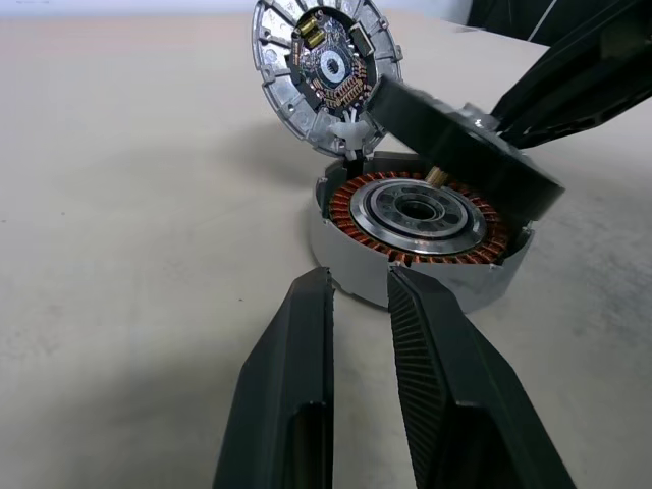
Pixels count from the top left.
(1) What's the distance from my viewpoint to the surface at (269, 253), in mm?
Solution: Close to 177 mm.
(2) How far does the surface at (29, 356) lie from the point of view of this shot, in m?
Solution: The depth is 0.128 m.
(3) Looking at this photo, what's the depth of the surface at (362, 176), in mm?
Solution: Estimated at 196 mm.
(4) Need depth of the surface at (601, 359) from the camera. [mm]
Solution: Roughly 144 mm.
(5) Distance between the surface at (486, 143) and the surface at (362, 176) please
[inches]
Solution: Looks like 2.8 in.
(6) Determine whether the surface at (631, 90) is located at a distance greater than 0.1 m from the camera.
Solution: yep
